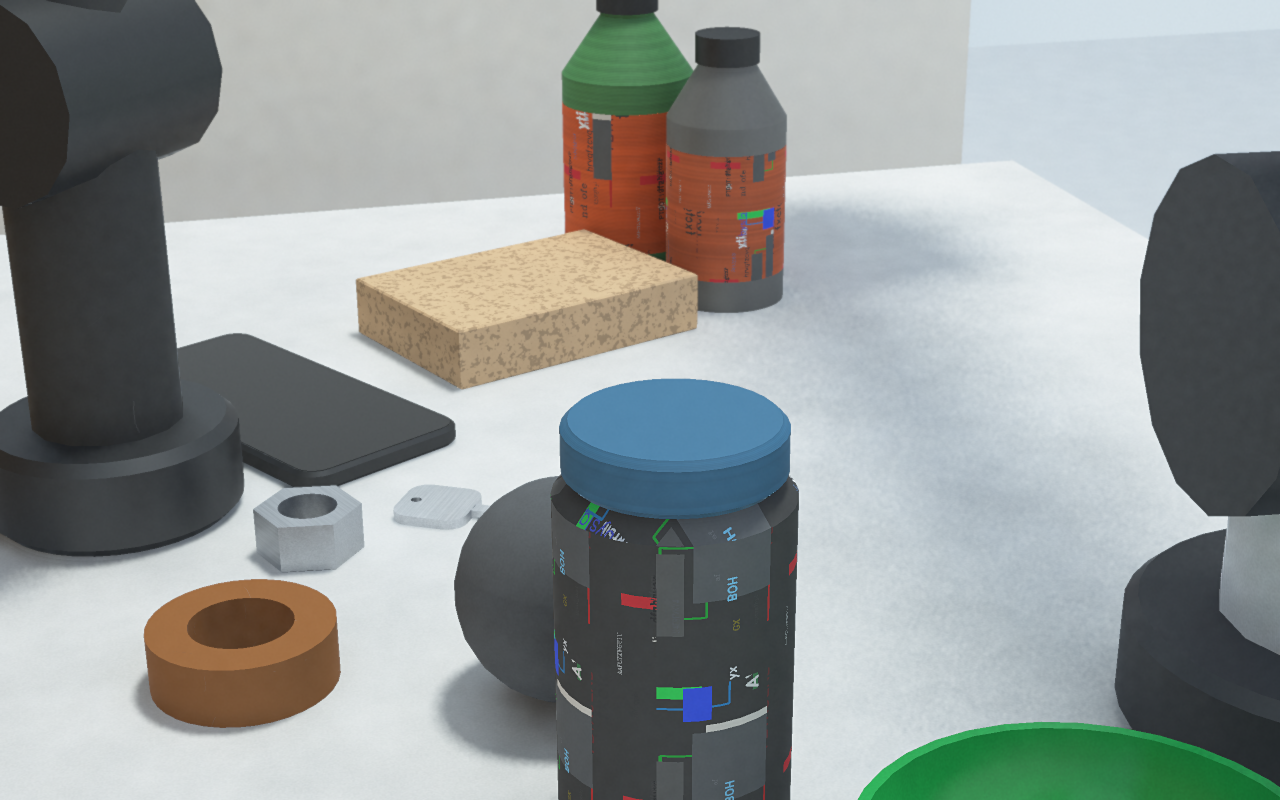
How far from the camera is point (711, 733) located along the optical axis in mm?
465

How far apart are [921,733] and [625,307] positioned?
0.333 metres

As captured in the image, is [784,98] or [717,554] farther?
[784,98]

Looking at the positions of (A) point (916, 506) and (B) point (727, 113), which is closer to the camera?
(A) point (916, 506)

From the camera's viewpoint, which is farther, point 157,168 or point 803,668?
point 157,168

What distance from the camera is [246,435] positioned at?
733 millimetres

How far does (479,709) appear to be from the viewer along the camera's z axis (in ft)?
1.840

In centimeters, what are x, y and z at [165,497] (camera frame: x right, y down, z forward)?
(-16.3, 3.4, 65.3)

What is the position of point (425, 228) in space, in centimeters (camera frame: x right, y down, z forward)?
(-11.5, -9.2, 101.7)

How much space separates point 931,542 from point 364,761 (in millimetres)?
226

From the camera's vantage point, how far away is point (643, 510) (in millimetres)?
445

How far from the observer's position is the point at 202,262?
0.963 metres

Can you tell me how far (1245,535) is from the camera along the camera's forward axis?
0.523 metres

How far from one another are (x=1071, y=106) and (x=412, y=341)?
4.251 meters

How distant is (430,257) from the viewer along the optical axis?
3.180 feet

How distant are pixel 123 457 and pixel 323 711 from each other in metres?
0.140

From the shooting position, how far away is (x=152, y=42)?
0.622 meters

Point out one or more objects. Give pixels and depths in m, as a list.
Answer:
- bottle (620, 125): 0.898 m
